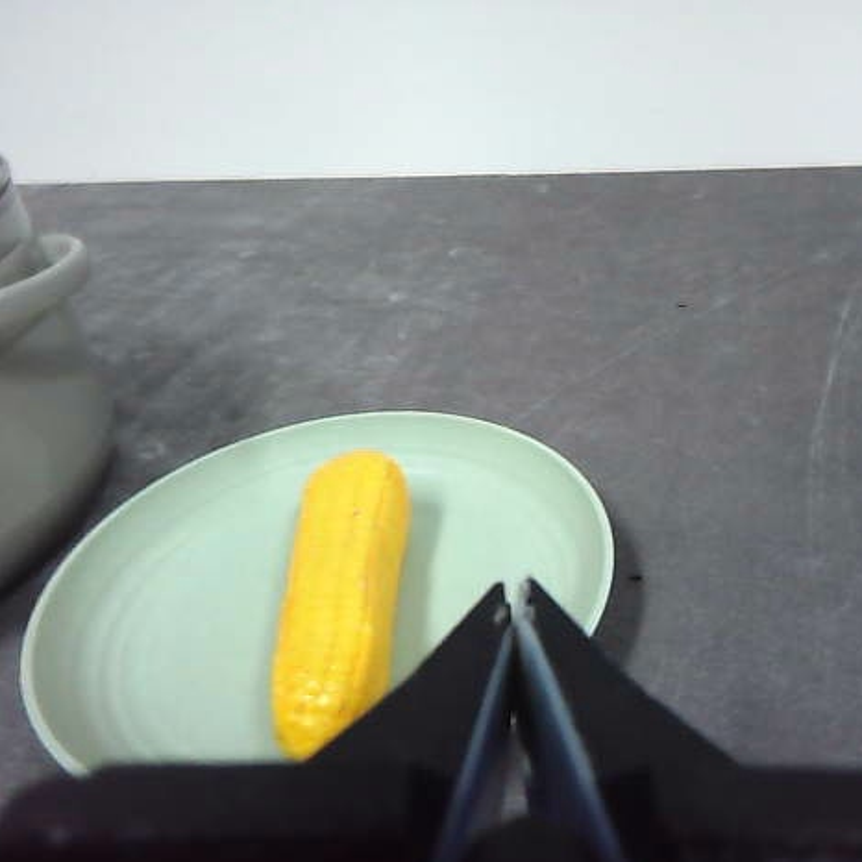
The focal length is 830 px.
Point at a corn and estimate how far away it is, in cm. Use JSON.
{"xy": [330, 666], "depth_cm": 24.3}
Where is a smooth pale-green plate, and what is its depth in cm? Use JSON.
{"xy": [150, 639], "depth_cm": 30.1}
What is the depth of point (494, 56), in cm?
72.9
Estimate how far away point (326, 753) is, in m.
0.081
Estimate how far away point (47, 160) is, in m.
0.876
